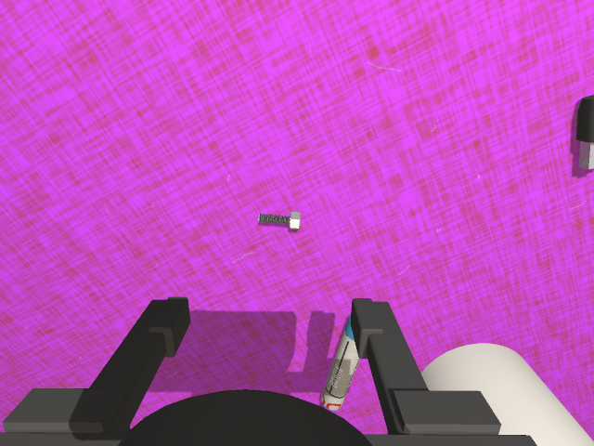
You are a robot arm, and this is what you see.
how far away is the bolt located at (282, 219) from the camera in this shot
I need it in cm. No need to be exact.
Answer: 19 cm
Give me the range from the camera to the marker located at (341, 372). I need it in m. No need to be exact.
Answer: 0.22 m
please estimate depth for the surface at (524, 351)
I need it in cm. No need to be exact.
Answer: 24 cm
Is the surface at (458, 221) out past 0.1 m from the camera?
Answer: yes
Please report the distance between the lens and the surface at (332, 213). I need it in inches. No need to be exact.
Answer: 8 in
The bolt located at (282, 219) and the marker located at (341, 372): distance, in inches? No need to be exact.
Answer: 4 in
